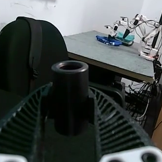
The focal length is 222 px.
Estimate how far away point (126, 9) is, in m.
2.015
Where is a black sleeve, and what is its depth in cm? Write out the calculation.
Location: (69, 107)
Edge pixels: (68, 60), (68, 135)
Apparent size = 135 - 60 = 75 px
Actual size ≈ 4.1 cm
Distance = focal length × actual size / apparent size = 222 × 4.1 / 75 = 12.1 cm
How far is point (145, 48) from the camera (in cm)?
146.6
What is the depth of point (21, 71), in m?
0.671
